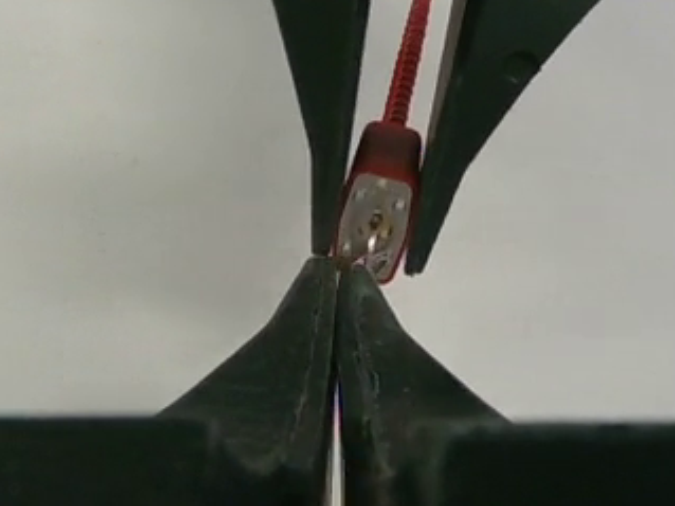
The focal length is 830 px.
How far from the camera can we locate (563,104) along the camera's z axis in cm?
50.5

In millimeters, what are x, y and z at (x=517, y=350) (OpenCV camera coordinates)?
(92, 49, 427)

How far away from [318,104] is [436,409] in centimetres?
11.4

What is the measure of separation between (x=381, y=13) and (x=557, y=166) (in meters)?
0.137

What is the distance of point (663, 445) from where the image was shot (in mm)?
35

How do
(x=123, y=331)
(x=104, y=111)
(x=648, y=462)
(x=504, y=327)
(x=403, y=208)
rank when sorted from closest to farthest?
(x=648, y=462), (x=403, y=208), (x=123, y=331), (x=104, y=111), (x=504, y=327)

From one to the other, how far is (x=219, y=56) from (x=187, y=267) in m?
0.109

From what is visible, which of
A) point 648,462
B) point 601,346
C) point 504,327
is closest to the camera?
point 648,462

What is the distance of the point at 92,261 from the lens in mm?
335

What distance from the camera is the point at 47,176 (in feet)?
1.104

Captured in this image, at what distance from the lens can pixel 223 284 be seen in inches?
14.20

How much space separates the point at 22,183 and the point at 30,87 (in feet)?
0.142

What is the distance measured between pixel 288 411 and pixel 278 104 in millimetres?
332

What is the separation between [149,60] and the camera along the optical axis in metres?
0.375

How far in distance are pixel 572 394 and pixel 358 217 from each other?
0.267 metres

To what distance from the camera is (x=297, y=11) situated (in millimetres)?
163

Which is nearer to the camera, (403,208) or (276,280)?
(403,208)

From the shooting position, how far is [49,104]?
34.6 centimetres

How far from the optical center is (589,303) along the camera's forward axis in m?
0.463

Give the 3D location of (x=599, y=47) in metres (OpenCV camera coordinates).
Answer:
(0.175, -0.137, 0.543)

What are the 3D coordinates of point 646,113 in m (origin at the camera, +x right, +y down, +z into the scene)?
(0.206, -0.093, 0.544)

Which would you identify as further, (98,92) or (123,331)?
(98,92)

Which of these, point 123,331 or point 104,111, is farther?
point 104,111
